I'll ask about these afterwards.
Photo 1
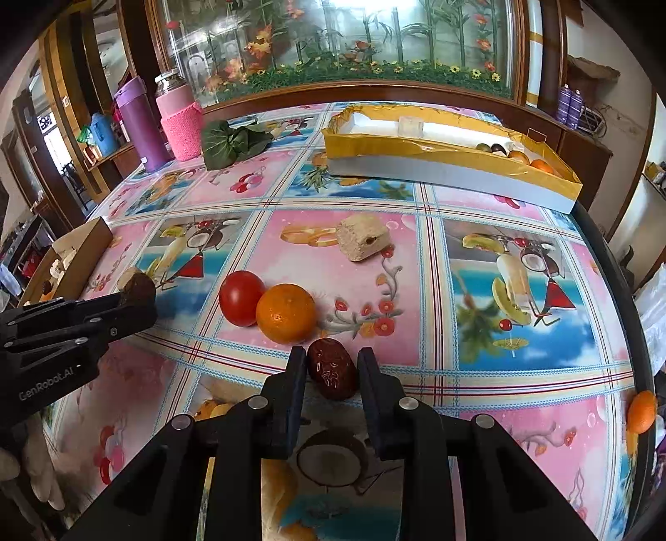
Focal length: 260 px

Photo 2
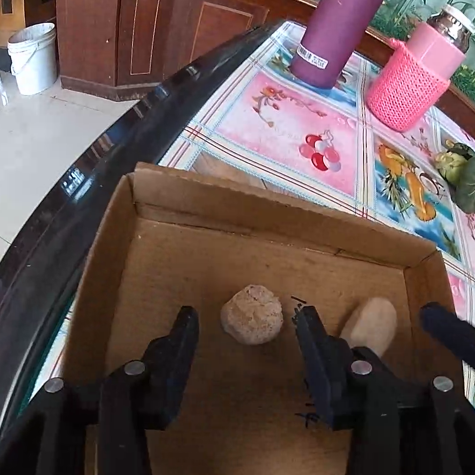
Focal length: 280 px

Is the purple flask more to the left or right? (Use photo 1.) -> left
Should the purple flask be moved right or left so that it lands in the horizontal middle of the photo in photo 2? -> left
